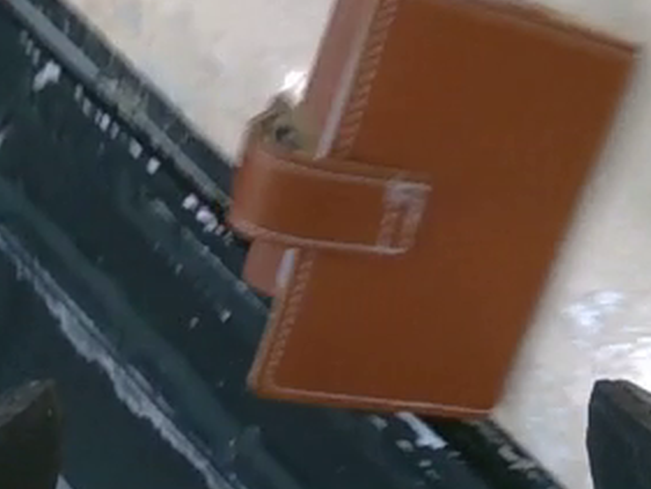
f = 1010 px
How far apart are the spot at column 202, row 82 and the spot at column 100, row 158 in real space, point to point?
(1) 45 mm (2) 79 mm (3) 138 mm (4) 26 mm

(1)

how far is the spot at column 619, row 24 from the spot at column 337, row 209 in real life
(1) 142 mm (2) 90 mm

(2)

Tell me the distance between the spot at column 608, row 219 and the spot at column 228, row 172.
(1) 117 mm (2) 190 mm

(1)

The spot at column 608, row 219 is less than 100 mm from camera, true?
(1) Yes (2) No

(2)

distance camera the spot at column 100, row 158
(1) 601 mm (2) 1095 mm (3) 330 mm

(3)

